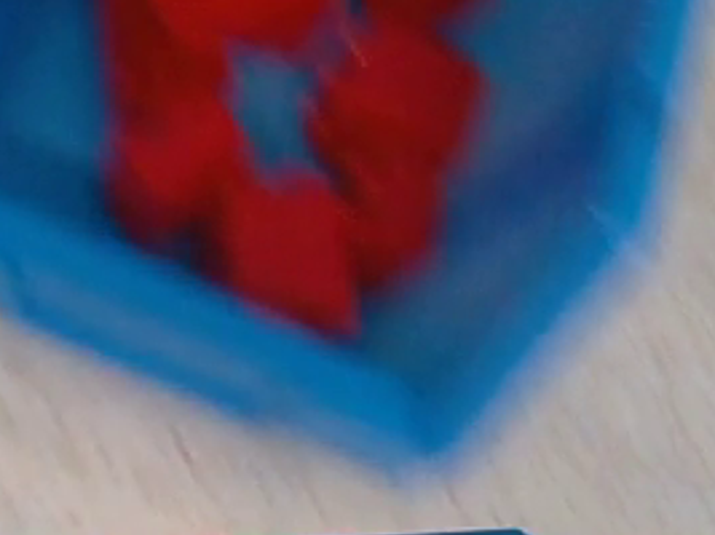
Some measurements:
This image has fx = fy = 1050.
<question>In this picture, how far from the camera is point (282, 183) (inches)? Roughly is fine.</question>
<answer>11</answer>
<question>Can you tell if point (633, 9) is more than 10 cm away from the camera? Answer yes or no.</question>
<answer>yes</answer>
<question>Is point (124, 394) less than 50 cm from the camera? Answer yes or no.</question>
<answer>yes</answer>
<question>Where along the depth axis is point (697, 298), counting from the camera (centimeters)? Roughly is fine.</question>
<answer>37</answer>
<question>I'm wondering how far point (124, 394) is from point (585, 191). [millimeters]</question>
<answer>129</answer>
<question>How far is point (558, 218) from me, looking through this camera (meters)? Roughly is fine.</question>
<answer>0.23</answer>
